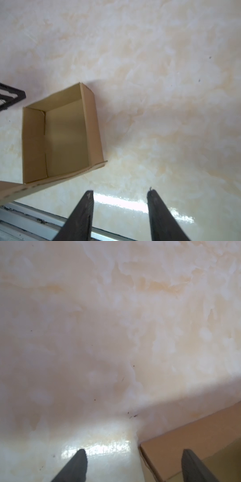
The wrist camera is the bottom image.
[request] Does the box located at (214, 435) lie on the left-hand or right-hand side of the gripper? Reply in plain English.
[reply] For alignment with the box located at (214, 435), the direction of travel is right.
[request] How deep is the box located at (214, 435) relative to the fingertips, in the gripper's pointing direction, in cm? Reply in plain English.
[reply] Projected onto the approach axis, the distance from the fingertips to the box located at (214, 435) comes to 3.7 cm.
